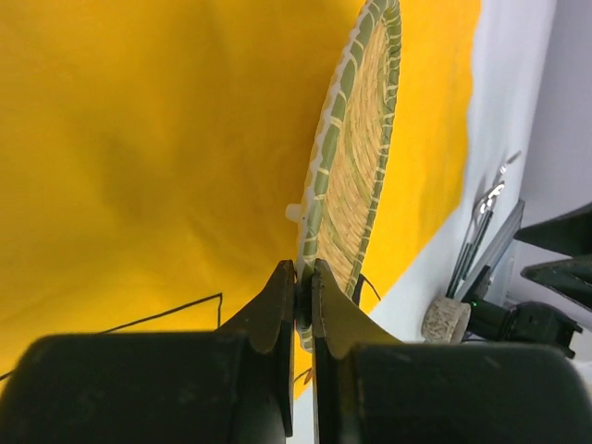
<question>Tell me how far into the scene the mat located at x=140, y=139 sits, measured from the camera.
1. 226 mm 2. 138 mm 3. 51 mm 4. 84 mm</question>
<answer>2. 138 mm</answer>
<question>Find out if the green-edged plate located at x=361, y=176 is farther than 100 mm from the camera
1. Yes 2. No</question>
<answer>1. Yes</answer>
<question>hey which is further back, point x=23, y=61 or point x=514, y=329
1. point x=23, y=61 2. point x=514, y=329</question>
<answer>2. point x=514, y=329</answer>
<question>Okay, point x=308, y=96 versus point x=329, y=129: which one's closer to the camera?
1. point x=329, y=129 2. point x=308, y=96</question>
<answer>1. point x=329, y=129</answer>
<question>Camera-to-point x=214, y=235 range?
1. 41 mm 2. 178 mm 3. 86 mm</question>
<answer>2. 178 mm</answer>
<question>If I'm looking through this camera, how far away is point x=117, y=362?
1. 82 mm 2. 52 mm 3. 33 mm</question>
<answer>3. 33 mm</answer>
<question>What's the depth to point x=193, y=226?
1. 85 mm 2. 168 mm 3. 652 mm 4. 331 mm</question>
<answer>2. 168 mm</answer>
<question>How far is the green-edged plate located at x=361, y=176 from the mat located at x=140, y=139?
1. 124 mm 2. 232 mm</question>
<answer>1. 124 mm</answer>
